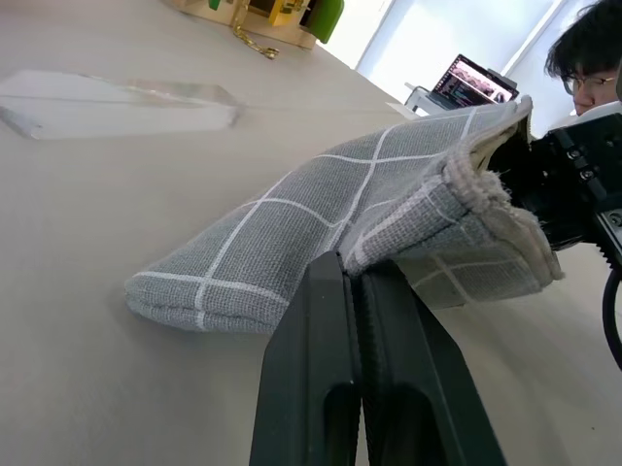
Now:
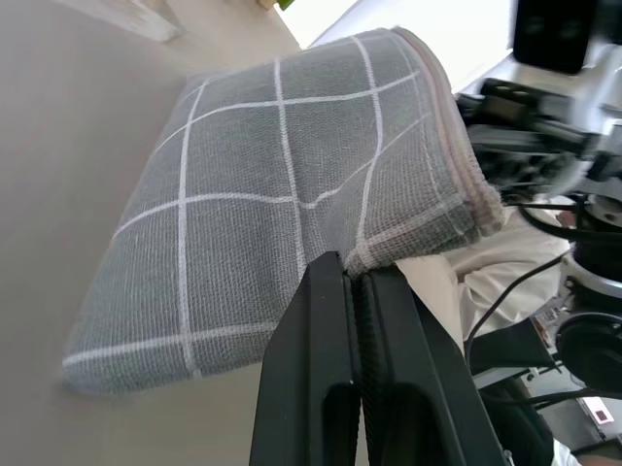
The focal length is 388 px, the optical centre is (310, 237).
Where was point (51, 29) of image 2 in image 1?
[134, 161]
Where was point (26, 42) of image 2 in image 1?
[117, 183]
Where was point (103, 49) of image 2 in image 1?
[179, 159]
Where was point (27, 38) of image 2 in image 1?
[117, 179]
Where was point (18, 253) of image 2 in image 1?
[153, 407]
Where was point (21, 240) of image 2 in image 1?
[152, 390]
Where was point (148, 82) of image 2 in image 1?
[225, 173]
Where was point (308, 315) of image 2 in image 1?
on the gripper
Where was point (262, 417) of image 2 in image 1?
on the gripper
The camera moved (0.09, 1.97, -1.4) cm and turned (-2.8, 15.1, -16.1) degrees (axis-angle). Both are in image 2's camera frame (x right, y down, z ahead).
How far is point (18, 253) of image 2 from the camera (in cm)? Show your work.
In image 1: (153, 407)
Lens distortion: small
With the camera's turn undone = (153, 407) rotated by (2.8, -15.1, 16.1) degrees = (-26, 340)
Disparity in y = 340 - 253 = 87 px
Pixels from centre = 340 - 237 = 103 px
Depth = (focal length × move down - pixels from centre × move ahead) / disparity = (388 × 1.97 - 103 × (-1.4)) / 87 = (764.36 - (-144.2)) / 87 = 908.56 / 87 = 10.4 cm
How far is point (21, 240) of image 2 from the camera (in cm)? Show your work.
In image 1: (152, 390)
Lens distortion: small
With the camera's turn undone = (152, 390) rotated by (2.8, -15.1, 16.1) degrees = (-22, 320)
Disparity in y = 320 - 240 = 80 px
Pixels from centre = 320 - 237 = 83 px
Depth = (focal length × move down - pixels from centre × move ahead) / disparity = (388 × 1.97 - 83 × (-1.4)) / 80 = (764.36 - (-116.2)) / 80 = 880.56 / 80 = 11.0 cm
